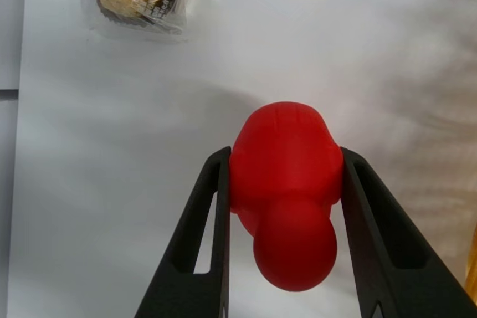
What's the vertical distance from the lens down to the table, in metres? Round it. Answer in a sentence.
It's 0.15 m up.

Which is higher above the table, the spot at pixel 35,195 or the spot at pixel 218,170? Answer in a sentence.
It's the spot at pixel 218,170.

